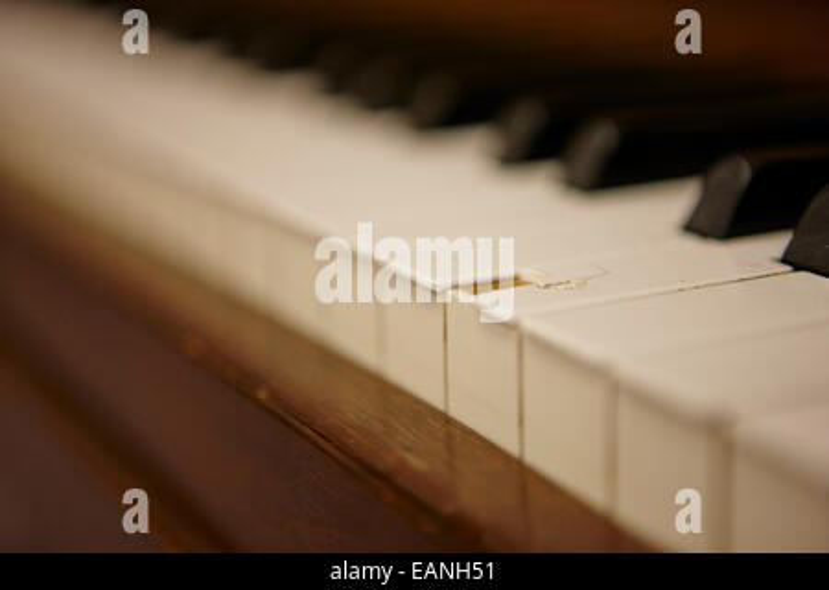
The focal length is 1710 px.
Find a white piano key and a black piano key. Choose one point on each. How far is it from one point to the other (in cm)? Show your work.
White piano key: at (579, 288), depth ≈ 30.2 cm
Black piano key: at (590, 100), depth ≈ 41.0 cm
Difference across the image ≈ 4.7 cm
Depth difference = 41.0 - 30.2 = 10.8 cm
Total distance = √(difference across the image² + depth difference²) = √(4.7² + 10.8²) = 11.8 cm
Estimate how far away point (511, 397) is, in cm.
29.2
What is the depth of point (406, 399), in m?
0.322
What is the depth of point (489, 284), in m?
0.305
